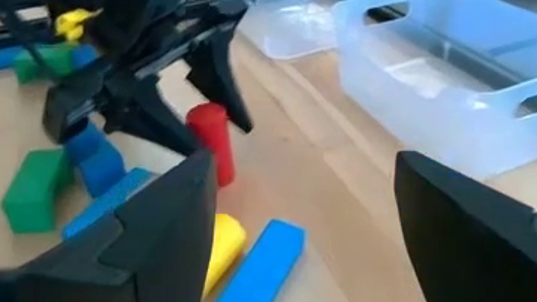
Prompt: Toward which side of the frame must the blue block at (x=252, y=289) be moved to get to the green block at (x=45, y=175)? Say left or right.
Response: Left

Prompt: To back off from the red cylinder, should the gripper slide right or left?
Response: Right

Prompt: Which vertical direction in the frame gets the blue block at (x=252, y=289) over to the green block at (x=45, y=175)?
Response: Up

